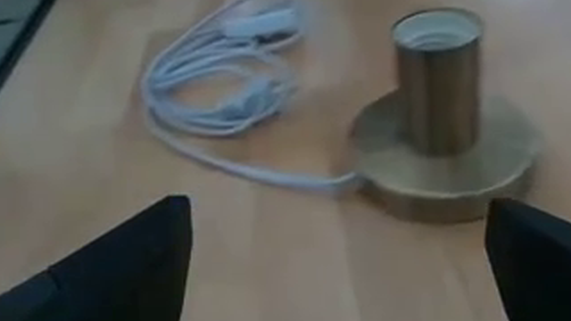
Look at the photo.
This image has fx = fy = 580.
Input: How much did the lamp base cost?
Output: Can't tell from the photo.
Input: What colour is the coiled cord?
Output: The coiled cord is white.
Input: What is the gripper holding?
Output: The gripper isn't holding anything; its jaws are open and empty.
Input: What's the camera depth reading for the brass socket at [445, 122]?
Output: Approximately 27.8cm.
